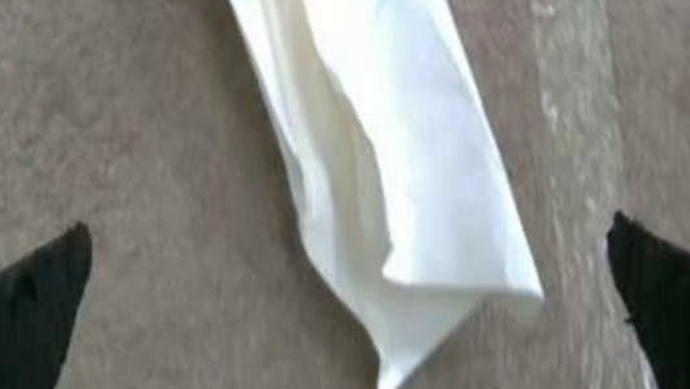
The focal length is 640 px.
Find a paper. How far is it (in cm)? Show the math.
Location: (355, 80)
Opposite edges: (262, 95), (453, 19)
Size in pixels = √((453 − 262)² + (95 − 19)²) = 206 px
Real size ≈ 7.9 cm
Depth = focal length × real size / size in pixels = 640 × 7.9 / 206 = 24.5 cm
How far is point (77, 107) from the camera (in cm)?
26.7
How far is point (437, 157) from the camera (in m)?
0.245
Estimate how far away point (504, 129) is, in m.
0.294
